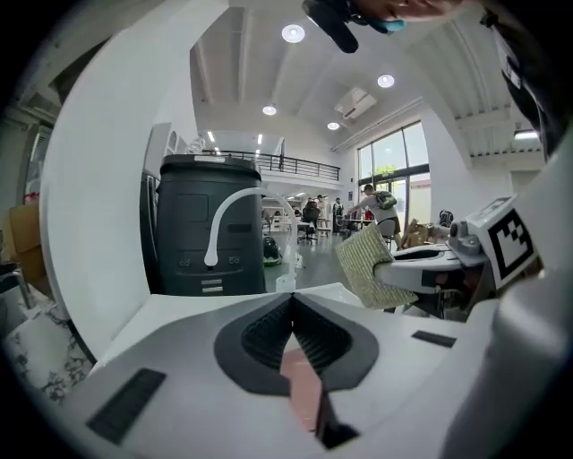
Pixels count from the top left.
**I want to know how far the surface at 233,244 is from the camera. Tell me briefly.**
The depth is 0.6 metres.

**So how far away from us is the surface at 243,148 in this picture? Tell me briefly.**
Its depth is about 4.8 metres.

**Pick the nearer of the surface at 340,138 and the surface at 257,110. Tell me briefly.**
The surface at 257,110.

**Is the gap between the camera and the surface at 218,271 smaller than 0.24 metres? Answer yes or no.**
no

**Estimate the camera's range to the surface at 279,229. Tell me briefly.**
Roughly 5.2 metres from the viewpoint.

